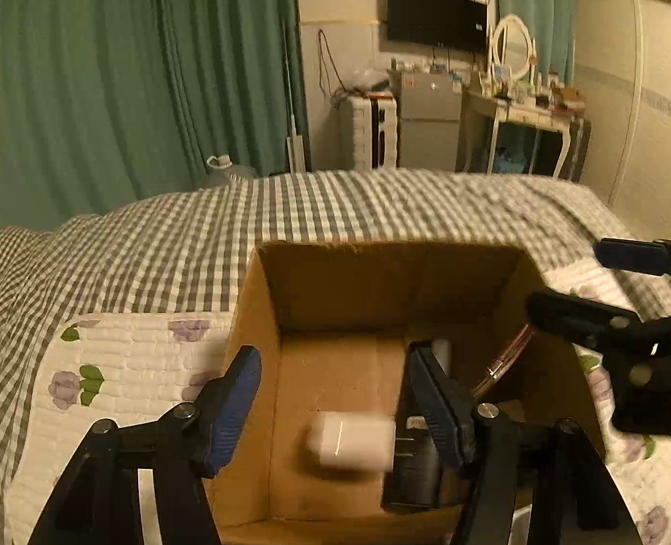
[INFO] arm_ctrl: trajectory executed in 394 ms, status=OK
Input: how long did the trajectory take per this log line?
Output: The trajectory took 394 ms.
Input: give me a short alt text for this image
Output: Gripper reaching into a cardboard box on a bed
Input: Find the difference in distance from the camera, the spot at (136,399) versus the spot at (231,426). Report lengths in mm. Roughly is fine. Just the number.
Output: 127
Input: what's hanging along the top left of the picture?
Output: It's a green curtain.
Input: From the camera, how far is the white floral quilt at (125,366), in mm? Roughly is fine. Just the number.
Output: 228
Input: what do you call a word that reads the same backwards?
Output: A palindrome
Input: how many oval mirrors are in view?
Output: There is one oval mirror.
